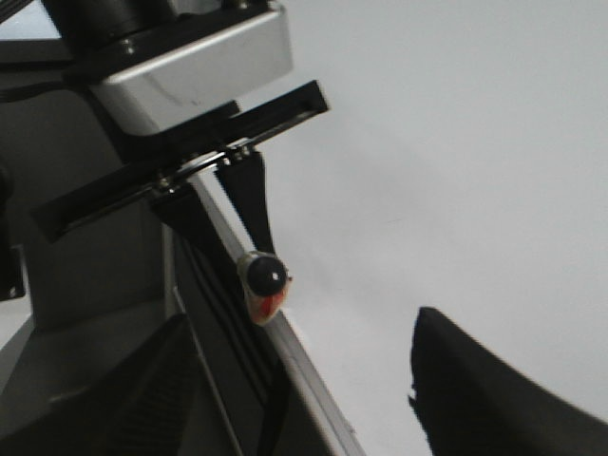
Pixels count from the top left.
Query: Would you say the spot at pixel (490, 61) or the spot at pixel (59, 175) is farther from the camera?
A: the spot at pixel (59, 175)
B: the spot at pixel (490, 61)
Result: A
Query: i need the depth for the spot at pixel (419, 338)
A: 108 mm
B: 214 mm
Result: A
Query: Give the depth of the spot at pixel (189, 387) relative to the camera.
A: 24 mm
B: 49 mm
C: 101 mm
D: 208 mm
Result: C
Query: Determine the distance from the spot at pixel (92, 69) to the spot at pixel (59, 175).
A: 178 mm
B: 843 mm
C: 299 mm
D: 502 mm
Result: B
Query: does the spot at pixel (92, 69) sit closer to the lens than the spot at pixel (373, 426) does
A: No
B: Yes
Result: B
